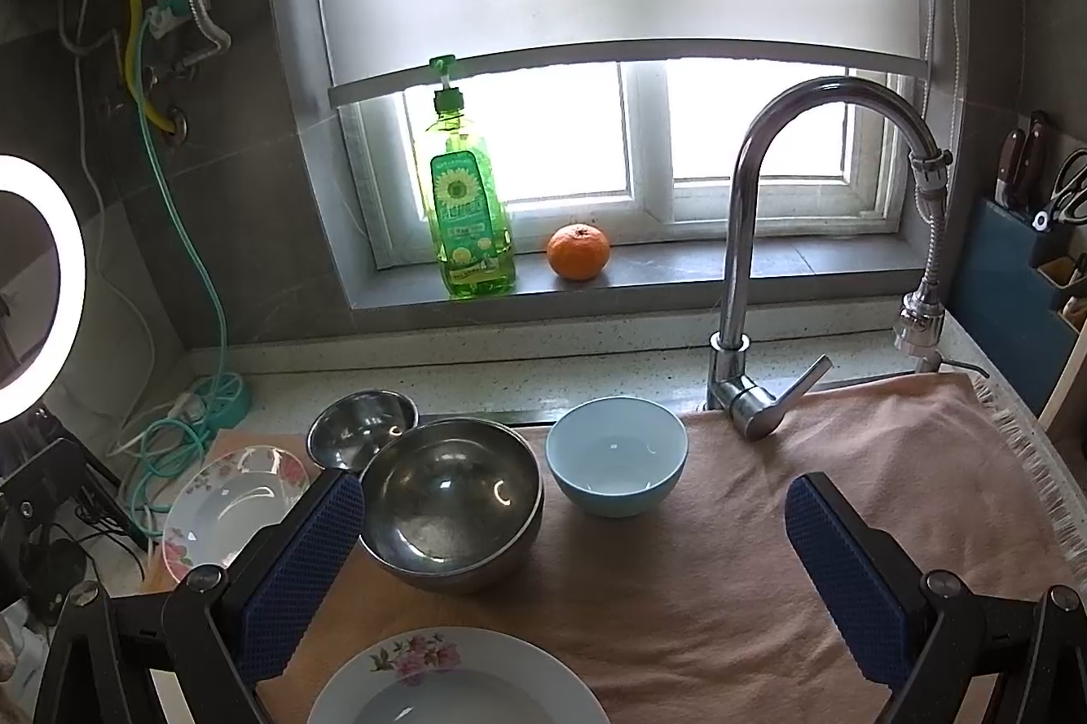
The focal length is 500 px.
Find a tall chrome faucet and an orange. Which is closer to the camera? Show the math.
Tall chrome faucet: pixel (757, 414), depth: about 41.7 cm
Orange: pixel (580, 248), depth: about 58.5 cm
Comparison: 41.7 < 58.5
Answer: tall chrome faucet
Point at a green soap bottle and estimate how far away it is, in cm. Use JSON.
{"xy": [454, 167], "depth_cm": 50.6}
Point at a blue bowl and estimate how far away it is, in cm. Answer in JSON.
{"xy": [617, 454], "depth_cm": 40.9}
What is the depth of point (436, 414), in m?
0.566
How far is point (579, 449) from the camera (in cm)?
40.8
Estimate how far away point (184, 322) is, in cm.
62.5
